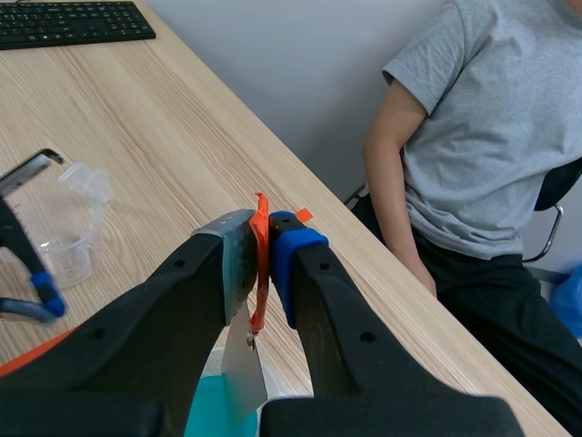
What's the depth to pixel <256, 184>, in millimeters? Roughly 544 mm.
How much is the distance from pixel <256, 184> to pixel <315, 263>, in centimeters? Looks like 46 cm.
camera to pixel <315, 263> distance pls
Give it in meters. Its depth is about 0.09 m.
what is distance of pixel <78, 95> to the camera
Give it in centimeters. 55 cm or so.
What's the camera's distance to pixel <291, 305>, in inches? The camera is 4 in from pixel <291, 305>.
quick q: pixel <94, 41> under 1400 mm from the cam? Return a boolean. True
